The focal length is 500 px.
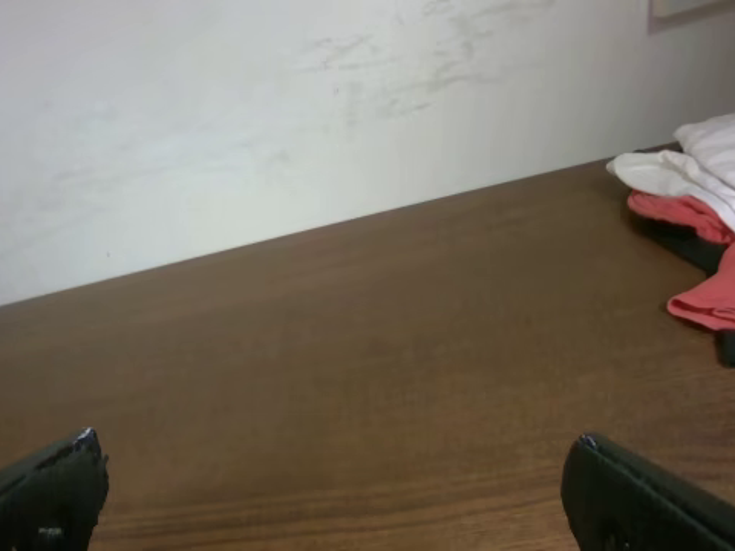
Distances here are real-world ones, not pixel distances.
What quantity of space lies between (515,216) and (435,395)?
0.870ft

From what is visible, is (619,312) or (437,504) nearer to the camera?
(437,504)

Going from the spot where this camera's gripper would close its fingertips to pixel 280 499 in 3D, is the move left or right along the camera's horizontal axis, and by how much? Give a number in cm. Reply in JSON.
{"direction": "left", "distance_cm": 4.5}

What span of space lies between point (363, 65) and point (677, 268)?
36.3 centimetres

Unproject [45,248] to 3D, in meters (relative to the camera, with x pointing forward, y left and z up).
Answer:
(0.630, 0.429, 0.036)

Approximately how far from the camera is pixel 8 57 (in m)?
0.521

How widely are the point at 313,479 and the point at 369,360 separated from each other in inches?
4.31

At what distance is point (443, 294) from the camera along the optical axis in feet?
1.450

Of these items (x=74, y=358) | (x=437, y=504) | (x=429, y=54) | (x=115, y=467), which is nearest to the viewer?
(x=437, y=504)

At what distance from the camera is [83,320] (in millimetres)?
565

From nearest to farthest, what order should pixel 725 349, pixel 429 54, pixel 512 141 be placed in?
1. pixel 725 349
2. pixel 429 54
3. pixel 512 141

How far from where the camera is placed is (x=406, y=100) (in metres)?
0.565

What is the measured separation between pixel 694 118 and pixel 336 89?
41.2 centimetres

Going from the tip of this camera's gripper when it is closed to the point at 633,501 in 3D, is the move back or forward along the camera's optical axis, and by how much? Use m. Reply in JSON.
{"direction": "back", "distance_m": 0.018}

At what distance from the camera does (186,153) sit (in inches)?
22.89

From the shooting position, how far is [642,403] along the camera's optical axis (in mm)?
300

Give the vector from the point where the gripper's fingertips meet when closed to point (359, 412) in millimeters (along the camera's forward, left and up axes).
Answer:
(247, -1, -59)

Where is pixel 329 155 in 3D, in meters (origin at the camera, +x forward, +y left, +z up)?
(0.591, 0.045, 0.143)

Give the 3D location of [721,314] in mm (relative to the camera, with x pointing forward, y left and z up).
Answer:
(333, -228, -25)

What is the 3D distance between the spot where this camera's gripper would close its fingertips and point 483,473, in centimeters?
21.3

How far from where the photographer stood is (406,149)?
0.592m

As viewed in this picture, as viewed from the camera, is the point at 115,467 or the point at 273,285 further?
the point at 273,285

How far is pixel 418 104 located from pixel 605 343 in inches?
13.45

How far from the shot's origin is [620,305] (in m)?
0.377

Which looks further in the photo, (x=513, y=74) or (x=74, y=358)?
(x=513, y=74)

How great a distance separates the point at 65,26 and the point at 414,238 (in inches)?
17.37

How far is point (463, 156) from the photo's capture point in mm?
599
